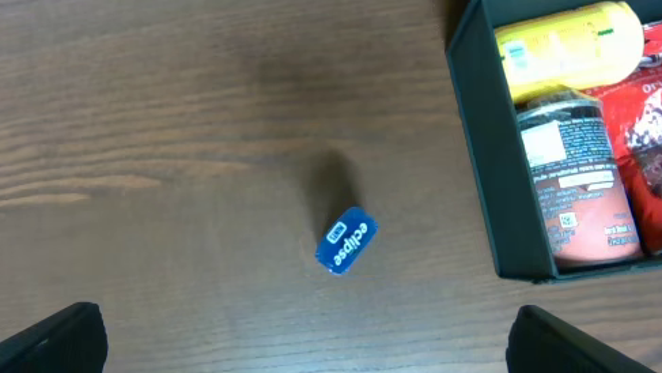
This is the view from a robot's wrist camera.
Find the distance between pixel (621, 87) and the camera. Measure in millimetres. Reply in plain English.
In this image, the depth of pixel (621, 87) is roughly 321 mm.

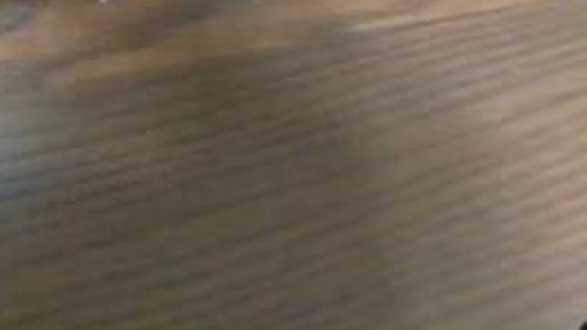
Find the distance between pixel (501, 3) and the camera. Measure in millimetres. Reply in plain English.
In this image, the depth of pixel (501, 3) is roughly 202 mm.

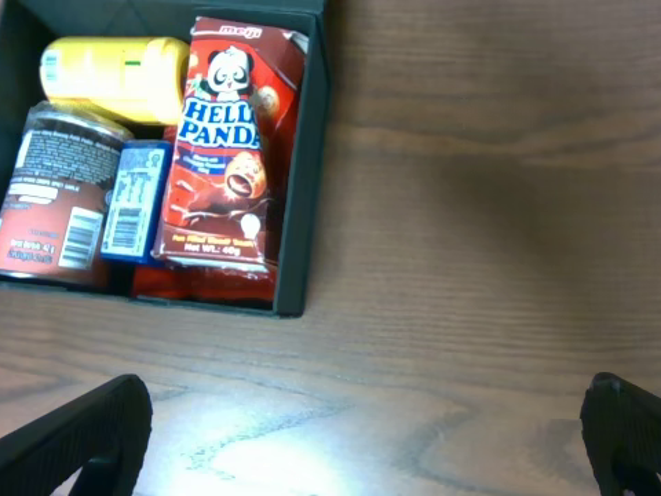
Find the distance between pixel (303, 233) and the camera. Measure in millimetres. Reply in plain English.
In this image, the depth of pixel (303, 233) is roughly 287 mm.

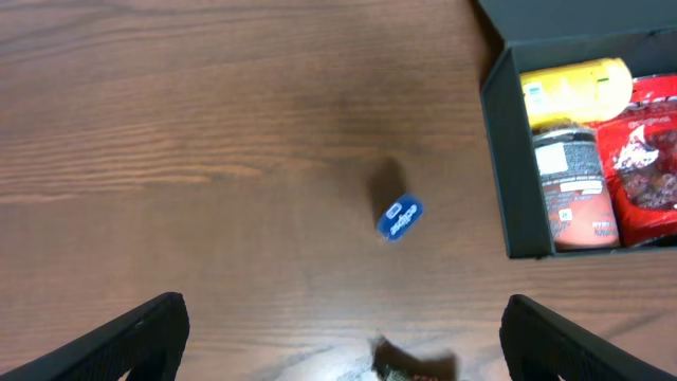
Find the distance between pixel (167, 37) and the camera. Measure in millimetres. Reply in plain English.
In this image, the depth of pixel (167, 37) is roughly 424 mm.

